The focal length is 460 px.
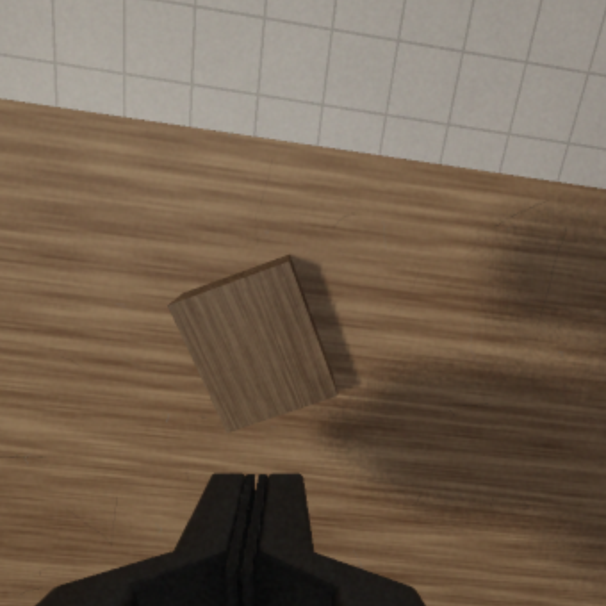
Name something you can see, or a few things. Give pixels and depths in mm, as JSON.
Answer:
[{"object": "block", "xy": [255, 344], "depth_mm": 167}]

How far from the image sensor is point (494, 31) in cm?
17.0

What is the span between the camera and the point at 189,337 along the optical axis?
0.166 metres

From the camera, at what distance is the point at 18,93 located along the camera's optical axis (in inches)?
6.74

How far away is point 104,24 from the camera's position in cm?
16.8

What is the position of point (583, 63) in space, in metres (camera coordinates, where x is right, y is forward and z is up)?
(0.100, 0.172, 0.083)

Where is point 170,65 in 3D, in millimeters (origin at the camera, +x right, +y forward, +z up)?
(-46, 170, 80)

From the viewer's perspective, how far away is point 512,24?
16.9 centimetres

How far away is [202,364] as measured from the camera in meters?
0.168

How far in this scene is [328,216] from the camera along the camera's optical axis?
181 millimetres

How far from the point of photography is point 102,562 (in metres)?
0.212
